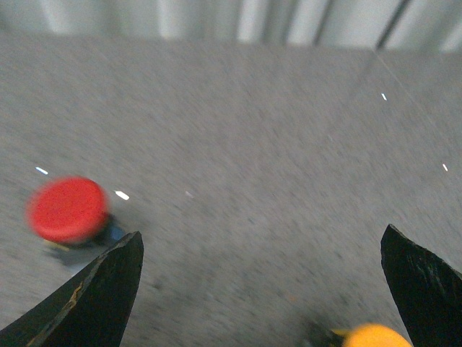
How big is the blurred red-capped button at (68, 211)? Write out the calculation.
Actual size ~ 3.8 cm
Opposite edges: (55, 180), (82, 244)
Size in the image = sqrt((82 - 55)**2 + (244 - 180)**2) = 69 px
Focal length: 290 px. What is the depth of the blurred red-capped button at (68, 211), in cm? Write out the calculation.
Distance from the camera = focal length * actual size / size in the image = 290 * 3.8 / 69 = 16.0 cm
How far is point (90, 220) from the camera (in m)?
0.146
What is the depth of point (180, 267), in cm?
21.3
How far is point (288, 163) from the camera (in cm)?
29.3
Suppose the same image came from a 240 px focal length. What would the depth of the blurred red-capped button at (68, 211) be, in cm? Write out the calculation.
Distance from the camera = focal length * actual size / size in the image = 240 * 3.8 / 69 = 13.2 cm
